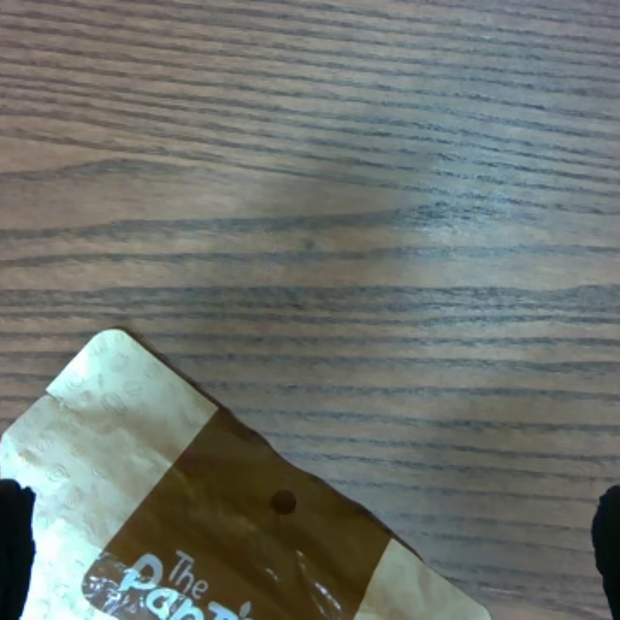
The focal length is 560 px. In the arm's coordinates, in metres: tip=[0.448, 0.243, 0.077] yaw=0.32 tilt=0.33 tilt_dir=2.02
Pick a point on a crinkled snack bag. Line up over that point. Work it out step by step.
Crinkled snack bag: at (192, 531)
Where the gripper would land: (339, 392)
Error right in the image ≈ -0.040 m
Error up in the image ≈ -0.035 m
Image right, in the arm's axes = (cos(yaw), sin(yaw)) = (cos(0.32), sin(0.32)) = (0.949, 0.315)
Image up, in the arm's axes = (-sin(yaw), cos(yaw)) = (-0.315, 0.949)
Move = error right × image right + error up × image up = -0.040 × (0.949, 0.315) + (-0.035) × (-0.315, 0.949) = (-0.027, -0.046) m
New position = tip + move = (0.448, 0.243) + (-0.027, -0.046) = (0.421, 0.197) m
Length of the move = √((-0.027)² + (-0.046)²) = 0.053 m
Lined up before moving (within 0.02 m)? 0.053 ≥ 0.02, so no
